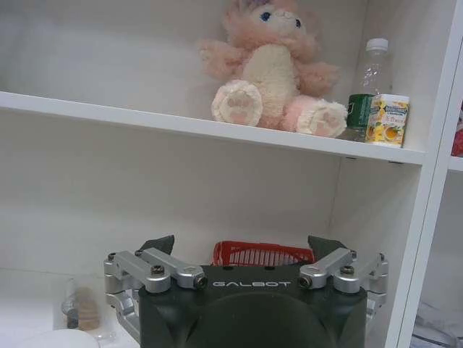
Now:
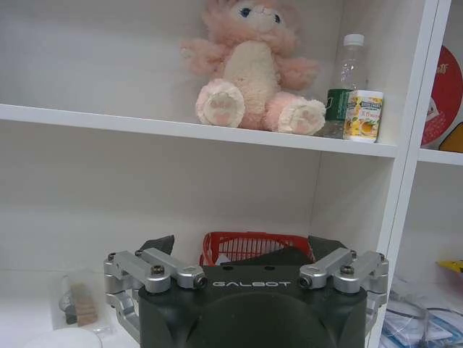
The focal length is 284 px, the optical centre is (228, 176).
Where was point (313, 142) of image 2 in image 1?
[333, 145]
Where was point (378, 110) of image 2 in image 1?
[404, 115]
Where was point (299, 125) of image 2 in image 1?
[319, 128]
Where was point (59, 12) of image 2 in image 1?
[83, 16]
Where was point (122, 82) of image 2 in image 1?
[140, 84]
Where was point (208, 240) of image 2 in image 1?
[219, 249]
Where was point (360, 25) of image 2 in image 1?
[384, 31]
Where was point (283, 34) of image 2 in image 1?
[303, 39]
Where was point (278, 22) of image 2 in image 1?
[298, 26]
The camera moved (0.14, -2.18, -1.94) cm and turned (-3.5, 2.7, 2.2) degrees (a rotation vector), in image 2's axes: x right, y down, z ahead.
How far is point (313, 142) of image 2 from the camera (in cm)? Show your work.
In image 1: (333, 145)
Lens distortion: small
Corrected for the turn = (333, 145) rotated by (3.5, -2.7, -2.2) degrees = (317, 124)
Shift in y = 124 - 142 = -18 px
Pixels from centre = 124 - 176 = -52 px
Depth = (focal length * move down - pixels from centre * move ahead) / shift = (284 * (-2.18) - (-52) * (-1.94)) / (-18) = (-619.12 - 100.88) / (-18) = -720 / (-18) = 40.0 cm
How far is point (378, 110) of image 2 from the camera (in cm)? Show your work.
In image 1: (404, 115)
Lens distortion: small
Corrected for the turn = (404, 115) rotated by (3.5, -2.7, -2.2) degrees = (386, 92)
Shift in y = 92 - 110 = -18 px
Pixels from centre = 92 - 176 = -84 px
Depth = (focal length * move down - pixels from centre * move ahead) / shift = (284 * (-2.18) - (-84) * (-1.94)) / (-18) = (-619.12 - 162.96) / (-18) = -782.08 / (-18) = 43.4 cm
